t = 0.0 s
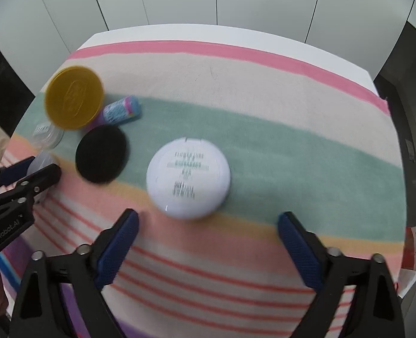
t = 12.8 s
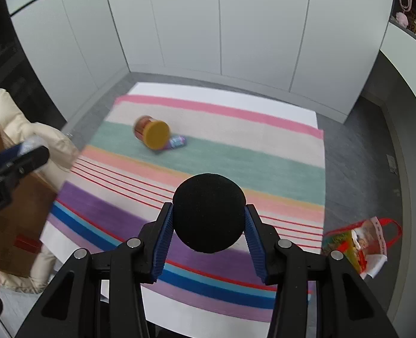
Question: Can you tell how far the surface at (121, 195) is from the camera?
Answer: 327 mm.

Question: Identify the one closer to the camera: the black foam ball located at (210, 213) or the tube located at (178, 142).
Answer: The black foam ball.

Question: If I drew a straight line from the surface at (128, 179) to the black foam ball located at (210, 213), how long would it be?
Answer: 278 mm.

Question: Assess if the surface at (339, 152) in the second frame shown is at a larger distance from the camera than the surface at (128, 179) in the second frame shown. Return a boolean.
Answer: True

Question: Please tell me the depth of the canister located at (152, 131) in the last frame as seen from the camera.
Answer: 327 mm.

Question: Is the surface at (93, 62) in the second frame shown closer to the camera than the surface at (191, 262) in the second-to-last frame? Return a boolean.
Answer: False

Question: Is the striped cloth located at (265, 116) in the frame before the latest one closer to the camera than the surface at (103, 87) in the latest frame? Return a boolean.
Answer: True

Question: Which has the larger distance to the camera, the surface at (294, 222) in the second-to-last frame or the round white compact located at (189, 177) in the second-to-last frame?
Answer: The round white compact located at (189, 177) in the second-to-last frame.

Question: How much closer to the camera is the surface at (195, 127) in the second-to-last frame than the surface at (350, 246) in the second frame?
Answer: 232 mm.

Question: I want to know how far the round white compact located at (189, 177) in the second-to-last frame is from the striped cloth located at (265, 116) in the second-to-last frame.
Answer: 87 mm.

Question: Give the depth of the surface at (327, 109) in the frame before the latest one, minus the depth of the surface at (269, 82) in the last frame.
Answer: -879 mm.

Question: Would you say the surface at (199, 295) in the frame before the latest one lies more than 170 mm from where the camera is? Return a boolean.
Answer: False

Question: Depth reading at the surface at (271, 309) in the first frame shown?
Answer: 94 mm.

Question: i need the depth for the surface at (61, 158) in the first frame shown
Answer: 145 mm.

